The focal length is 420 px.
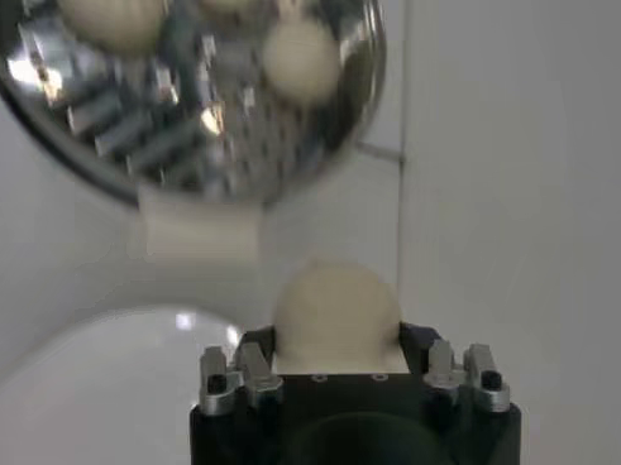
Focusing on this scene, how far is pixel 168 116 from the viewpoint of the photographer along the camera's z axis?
0.344m

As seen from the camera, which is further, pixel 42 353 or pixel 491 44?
pixel 491 44

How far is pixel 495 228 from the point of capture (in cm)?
61.2

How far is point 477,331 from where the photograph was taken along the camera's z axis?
60.3cm

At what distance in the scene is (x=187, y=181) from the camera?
13.62 inches

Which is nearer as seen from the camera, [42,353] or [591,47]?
[42,353]

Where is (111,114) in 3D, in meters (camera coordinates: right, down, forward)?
(-0.152, -0.090, 0.322)

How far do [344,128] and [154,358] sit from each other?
1.011ft

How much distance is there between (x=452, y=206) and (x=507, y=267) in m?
0.126

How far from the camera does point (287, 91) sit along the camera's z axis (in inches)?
14.74

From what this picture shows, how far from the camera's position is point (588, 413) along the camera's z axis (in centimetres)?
65.9

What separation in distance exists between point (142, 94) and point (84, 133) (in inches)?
2.17

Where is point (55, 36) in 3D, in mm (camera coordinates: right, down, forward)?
(-187, -144, 309)

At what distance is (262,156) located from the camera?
0.379 metres

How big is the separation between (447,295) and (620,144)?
36.5cm

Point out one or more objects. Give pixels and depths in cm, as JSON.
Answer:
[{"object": "steamer", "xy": [180, 94], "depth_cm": 35.0}]

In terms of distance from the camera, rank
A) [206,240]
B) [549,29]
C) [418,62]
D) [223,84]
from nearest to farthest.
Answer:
[206,240], [223,84], [549,29], [418,62]

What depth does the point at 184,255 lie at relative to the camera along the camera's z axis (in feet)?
0.952
